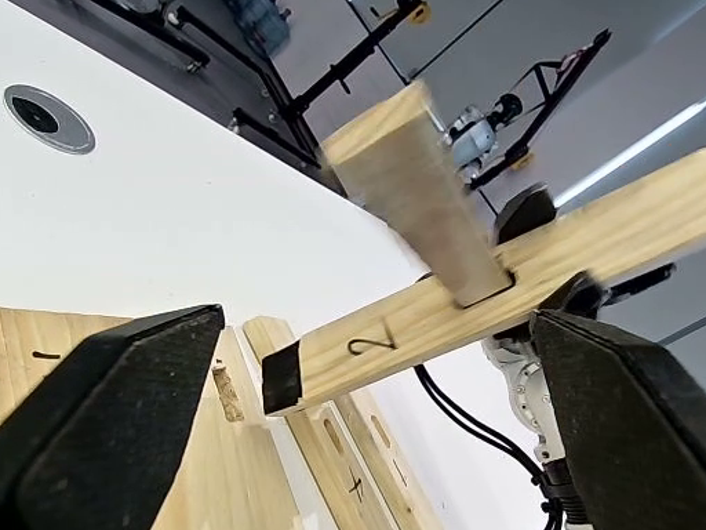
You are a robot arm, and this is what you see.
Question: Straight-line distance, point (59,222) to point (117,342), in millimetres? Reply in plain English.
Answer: ~256 mm

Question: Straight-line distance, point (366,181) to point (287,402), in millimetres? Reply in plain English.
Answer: ~159 mm

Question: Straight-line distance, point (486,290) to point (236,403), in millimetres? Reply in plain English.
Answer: ~170 mm

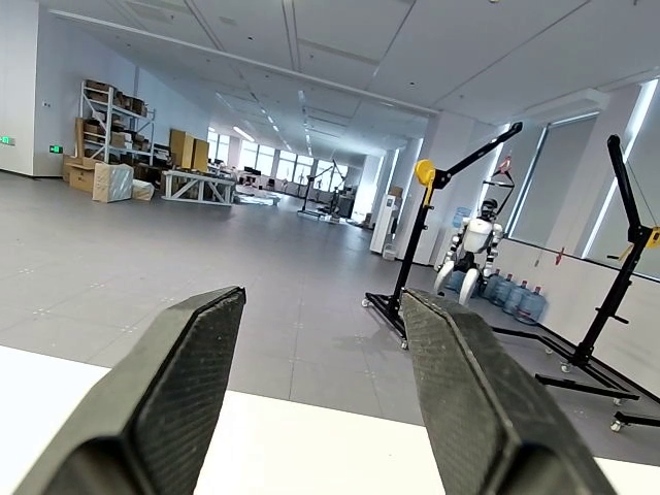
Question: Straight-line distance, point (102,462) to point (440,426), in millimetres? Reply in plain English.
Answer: ~66 mm

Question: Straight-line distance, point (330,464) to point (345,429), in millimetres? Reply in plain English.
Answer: ~65 mm

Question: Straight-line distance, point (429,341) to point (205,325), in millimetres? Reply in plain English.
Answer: ~55 mm

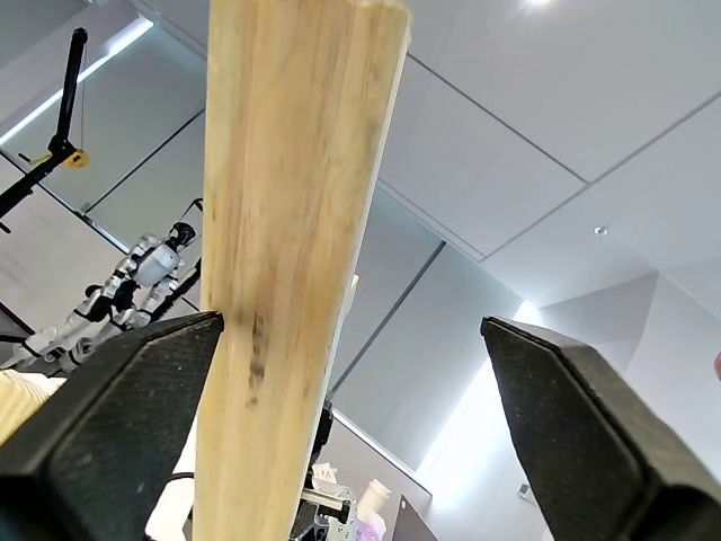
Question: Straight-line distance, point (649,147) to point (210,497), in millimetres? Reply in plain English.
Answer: ~1844 mm

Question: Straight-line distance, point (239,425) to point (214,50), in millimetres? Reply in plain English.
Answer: ~108 mm

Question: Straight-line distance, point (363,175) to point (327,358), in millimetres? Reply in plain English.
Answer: ~54 mm

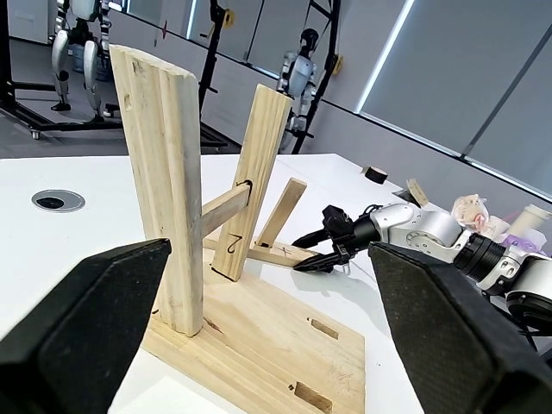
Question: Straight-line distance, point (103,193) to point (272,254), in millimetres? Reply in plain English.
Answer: ~281 mm

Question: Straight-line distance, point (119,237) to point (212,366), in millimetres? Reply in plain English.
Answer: ~220 mm

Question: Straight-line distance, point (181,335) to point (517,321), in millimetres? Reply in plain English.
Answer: ~405 mm

